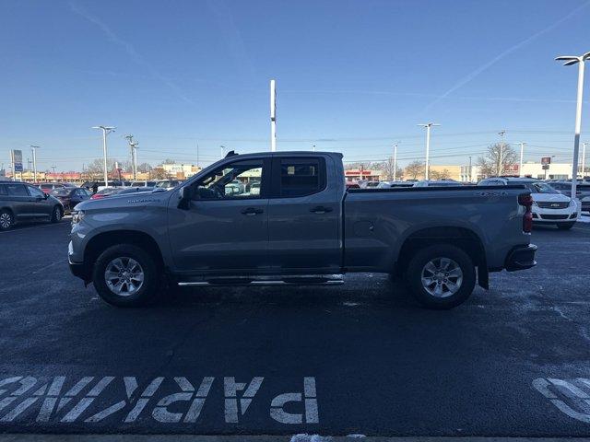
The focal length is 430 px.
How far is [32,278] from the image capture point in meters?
7.74

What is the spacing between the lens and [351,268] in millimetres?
5773

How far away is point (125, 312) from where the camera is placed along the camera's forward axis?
18.8 ft

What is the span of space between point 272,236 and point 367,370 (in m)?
2.26

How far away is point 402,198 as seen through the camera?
560 cm

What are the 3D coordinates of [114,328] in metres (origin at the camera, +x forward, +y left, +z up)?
(5.13, 2.13, -1.27)

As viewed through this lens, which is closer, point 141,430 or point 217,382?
point 141,430

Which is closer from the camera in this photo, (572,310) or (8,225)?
(572,310)

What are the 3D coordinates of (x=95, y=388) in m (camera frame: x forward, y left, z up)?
(3.65, 1.68, -1.41)

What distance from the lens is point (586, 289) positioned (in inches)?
266

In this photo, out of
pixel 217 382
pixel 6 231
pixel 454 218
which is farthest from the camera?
pixel 6 231

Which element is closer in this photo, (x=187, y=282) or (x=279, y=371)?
(x=279, y=371)

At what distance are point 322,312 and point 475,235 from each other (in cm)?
223

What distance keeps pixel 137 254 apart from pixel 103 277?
1.85ft

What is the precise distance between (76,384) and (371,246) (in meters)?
3.63

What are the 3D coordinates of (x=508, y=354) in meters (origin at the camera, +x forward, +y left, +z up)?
(4.33, -2.13, -1.33)

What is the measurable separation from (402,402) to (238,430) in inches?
50.7

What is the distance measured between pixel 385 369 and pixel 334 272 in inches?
77.4

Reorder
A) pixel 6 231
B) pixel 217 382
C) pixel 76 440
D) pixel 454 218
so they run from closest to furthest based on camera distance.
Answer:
pixel 76 440 → pixel 217 382 → pixel 454 218 → pixel 6 231

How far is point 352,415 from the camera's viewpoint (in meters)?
3.23

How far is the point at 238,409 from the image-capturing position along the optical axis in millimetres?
3309

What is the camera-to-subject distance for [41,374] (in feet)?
12.9

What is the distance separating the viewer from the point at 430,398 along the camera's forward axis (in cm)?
347
